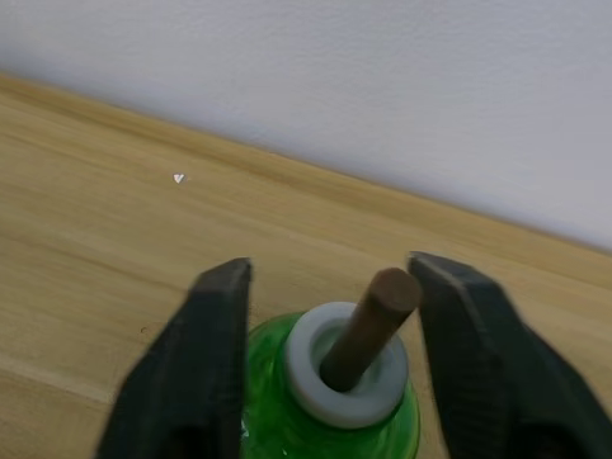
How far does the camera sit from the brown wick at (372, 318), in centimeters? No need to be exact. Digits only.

8

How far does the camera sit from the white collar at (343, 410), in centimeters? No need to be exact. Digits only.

8

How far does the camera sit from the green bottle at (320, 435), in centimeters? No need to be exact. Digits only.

9

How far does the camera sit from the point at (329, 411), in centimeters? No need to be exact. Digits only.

9

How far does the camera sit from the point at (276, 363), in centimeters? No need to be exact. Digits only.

9

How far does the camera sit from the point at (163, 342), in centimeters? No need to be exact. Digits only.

7

